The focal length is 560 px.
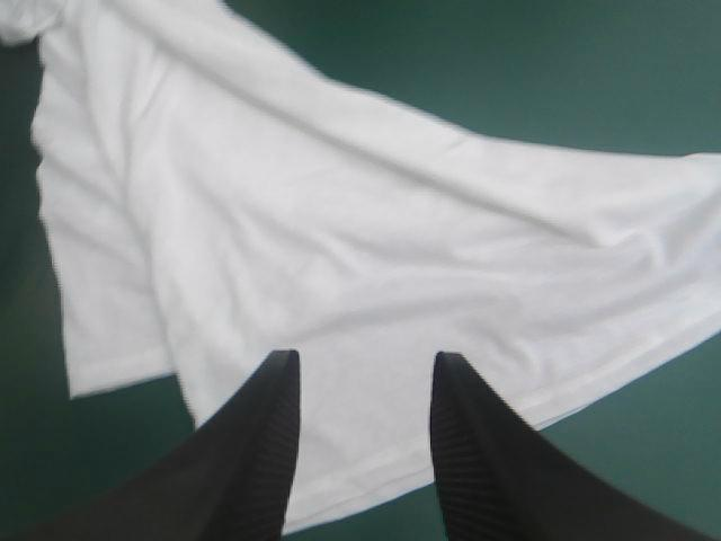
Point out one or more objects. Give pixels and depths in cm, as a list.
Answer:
- T-shirt [338, 225]: 36.6 cm

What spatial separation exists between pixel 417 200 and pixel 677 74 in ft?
0.656

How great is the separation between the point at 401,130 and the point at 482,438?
314mm

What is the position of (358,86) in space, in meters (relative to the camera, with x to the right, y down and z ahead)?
(-0.001, -0.112, 0.395)

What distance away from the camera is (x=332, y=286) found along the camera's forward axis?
357 mm

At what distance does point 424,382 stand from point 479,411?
10.10 inches

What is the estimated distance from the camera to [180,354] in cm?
35.5

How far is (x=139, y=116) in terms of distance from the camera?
15.59 inches

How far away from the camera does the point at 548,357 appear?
342 mm

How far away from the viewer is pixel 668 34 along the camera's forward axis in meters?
0.393

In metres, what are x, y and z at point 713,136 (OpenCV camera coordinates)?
(0.234, -0.071, 0.372)

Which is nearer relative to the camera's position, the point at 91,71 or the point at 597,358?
the point at 597,358

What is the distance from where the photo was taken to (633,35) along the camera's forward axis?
39.4 cm

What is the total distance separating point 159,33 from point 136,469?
30.0 cm

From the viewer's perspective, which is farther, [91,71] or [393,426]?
[91,71]

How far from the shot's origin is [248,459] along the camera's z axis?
77 mm

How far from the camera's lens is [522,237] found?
36.1cm

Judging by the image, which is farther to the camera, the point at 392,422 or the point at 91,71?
the point at 91,71
